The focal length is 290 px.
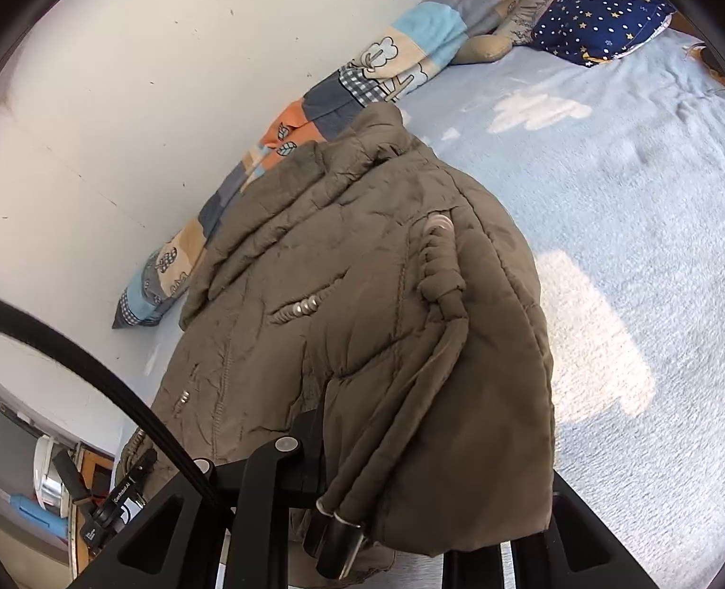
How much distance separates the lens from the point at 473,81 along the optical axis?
16.41 inches

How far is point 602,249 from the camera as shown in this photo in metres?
0.131

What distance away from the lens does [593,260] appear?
5.21 inches

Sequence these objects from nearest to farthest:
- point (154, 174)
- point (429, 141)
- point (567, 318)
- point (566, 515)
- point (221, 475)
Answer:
point (566, 515)
point (221, 475)
point (567, 318)
point (429, 141)
point (154, 174)

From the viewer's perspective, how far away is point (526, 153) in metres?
0.221

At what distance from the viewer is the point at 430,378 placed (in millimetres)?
70

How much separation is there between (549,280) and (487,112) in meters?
0.291

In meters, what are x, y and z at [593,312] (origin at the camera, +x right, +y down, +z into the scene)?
(0.124, 0.007, 0.119)

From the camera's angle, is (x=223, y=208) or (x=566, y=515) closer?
(x=566, y=515)

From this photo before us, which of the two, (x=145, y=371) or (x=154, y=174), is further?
(x=154, y=174)

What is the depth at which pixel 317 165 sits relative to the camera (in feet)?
1.254

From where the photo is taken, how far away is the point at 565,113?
0.215 m

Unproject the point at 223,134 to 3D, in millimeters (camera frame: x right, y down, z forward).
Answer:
(-572, -675, 976)

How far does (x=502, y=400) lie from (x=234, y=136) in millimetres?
1288

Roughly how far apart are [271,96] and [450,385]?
122.0 centimetres

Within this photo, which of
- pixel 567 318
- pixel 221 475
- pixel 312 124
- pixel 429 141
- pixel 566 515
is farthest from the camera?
pixel 312 124

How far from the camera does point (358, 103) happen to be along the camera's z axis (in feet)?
1.905

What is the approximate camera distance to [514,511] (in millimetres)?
43

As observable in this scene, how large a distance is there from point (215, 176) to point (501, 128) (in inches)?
47.53

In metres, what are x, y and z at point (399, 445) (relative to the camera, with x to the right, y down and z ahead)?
(0.009, 0.036, 0.062)

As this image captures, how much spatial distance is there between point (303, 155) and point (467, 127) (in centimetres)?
24.1

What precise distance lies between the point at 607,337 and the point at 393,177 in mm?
227
